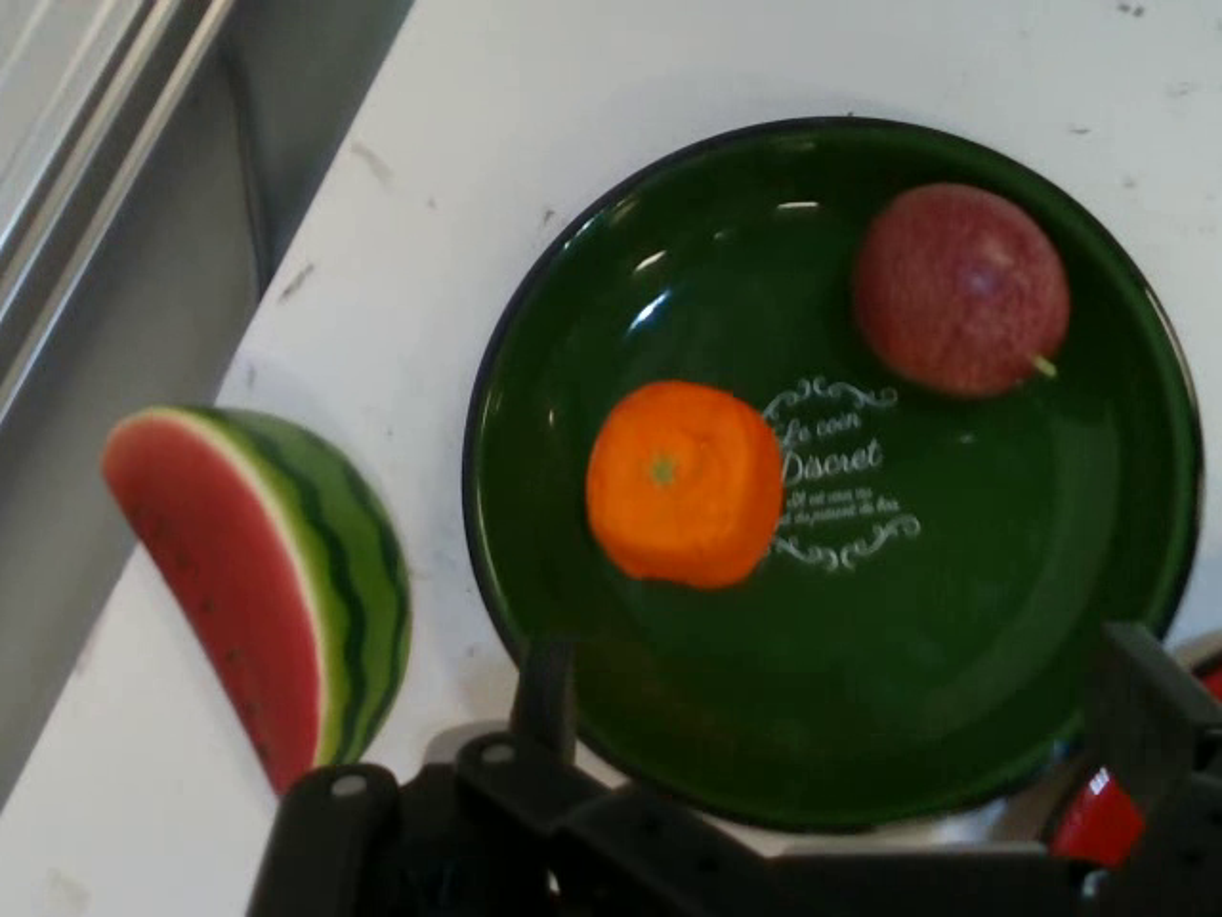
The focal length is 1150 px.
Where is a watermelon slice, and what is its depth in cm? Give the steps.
Pixel: (258, 585)
Endpoints: (196, 408), (375, 735)
Apparent size = √((375 − 196)² + (735 − 408)²) = 373 px
Real size ≈ 12.4 cm
Depth = focal length × real size ÷ apparent size = 1150 × 12.4 ÷ 373 = 38.2 cm
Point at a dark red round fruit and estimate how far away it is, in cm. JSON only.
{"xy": [959, 287], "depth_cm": 33.6}
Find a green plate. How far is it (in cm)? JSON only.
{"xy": [955, 629], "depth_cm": 36.3}
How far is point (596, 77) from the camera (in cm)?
43.8
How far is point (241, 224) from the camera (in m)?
0.739
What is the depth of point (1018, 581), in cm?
36.2
